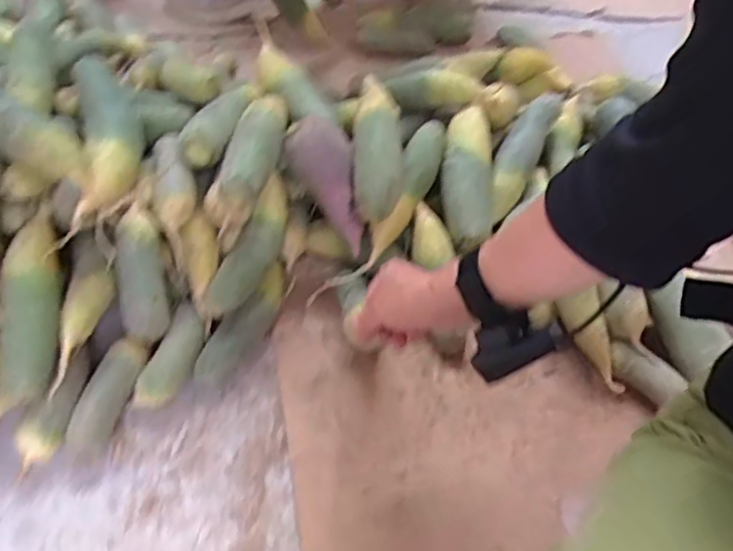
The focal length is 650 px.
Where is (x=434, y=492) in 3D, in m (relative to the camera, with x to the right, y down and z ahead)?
(0.071, 0.227, 0.687)

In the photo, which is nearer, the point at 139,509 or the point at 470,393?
the point at 139,509

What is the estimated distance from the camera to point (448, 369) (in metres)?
0.79

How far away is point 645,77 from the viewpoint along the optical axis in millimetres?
1317

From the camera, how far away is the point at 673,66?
317 millimetres

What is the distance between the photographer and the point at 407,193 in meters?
0.83

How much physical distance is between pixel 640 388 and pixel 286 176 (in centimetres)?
50.4

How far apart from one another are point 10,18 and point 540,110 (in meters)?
0.96

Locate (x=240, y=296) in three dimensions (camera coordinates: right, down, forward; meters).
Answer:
(-0.150, 0.025, 0.780)

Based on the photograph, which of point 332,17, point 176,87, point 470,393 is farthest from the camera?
point 332,17

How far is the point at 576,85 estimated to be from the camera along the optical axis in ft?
3.67

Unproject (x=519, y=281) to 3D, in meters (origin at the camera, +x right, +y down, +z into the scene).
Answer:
(0.116, 0.004, 0.494)

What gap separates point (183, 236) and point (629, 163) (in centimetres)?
56.1

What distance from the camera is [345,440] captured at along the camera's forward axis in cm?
71.9

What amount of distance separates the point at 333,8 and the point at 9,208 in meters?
0.79

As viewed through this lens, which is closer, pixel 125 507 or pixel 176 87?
pixel 125 507

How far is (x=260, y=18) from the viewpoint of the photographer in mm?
1320

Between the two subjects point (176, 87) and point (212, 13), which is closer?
point (176, 87)

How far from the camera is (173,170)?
30.29 inches

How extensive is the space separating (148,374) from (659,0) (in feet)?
4.54

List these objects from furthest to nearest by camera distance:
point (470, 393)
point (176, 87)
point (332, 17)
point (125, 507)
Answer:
point (332, 17) > point (176, 87) > point (470, 393) > point (125, 507)

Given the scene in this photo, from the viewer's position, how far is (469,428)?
730mm

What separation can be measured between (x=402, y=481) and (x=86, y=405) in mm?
357
